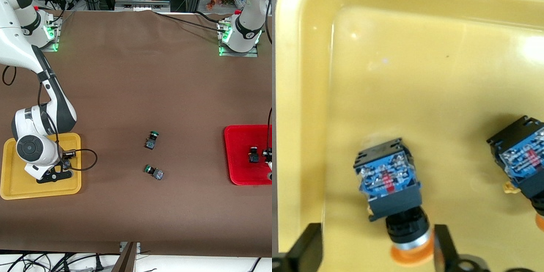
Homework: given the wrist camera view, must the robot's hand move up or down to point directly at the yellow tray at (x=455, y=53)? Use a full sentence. In image space, the end effector points at the yellow tray at (x=455, y=53) after moving up.
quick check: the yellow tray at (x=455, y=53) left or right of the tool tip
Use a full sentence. To bring the tool in line with the yellow tray at (x=455, y=53), nudge it right.
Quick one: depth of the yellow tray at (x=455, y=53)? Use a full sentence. The camera sees the yellow tray at (x=455, y=53) at a depth of 7.2 in.
